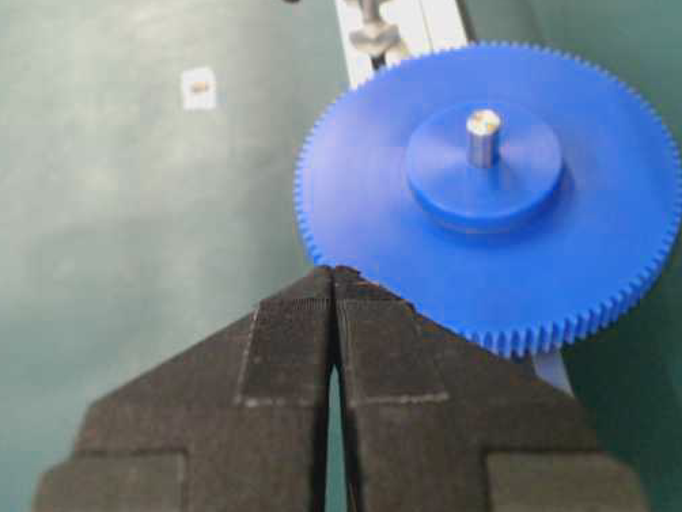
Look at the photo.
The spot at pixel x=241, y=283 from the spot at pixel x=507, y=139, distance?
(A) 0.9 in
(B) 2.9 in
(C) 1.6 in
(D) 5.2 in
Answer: (D) 5.2 in
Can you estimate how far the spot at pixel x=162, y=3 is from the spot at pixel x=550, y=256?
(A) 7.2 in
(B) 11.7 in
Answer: (B) 11.7 in
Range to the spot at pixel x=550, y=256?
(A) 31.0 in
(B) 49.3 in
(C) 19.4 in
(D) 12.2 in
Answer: (D) 12.2 in
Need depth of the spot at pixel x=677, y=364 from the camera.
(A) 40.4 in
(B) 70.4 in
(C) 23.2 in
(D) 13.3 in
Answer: (D) 13.3 in
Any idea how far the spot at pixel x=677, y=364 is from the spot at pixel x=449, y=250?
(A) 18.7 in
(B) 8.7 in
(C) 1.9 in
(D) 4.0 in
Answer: (D) 4.0 in
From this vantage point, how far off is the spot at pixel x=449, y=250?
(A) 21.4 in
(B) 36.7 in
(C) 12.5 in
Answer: (C) 12.5 in
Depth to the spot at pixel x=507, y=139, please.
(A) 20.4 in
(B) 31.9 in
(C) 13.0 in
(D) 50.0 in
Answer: (C) 13.0 in
